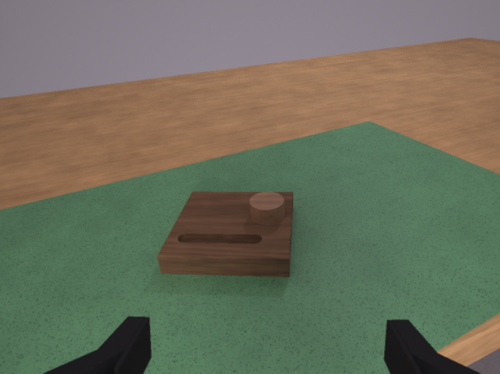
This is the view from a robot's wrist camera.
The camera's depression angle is 30°.
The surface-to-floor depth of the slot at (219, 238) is 0.5 cm.
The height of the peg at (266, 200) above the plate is 1.5 cm.
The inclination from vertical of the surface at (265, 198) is 90°.
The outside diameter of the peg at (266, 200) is 3.0 cm.
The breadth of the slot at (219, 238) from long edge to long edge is 1.2 cm.
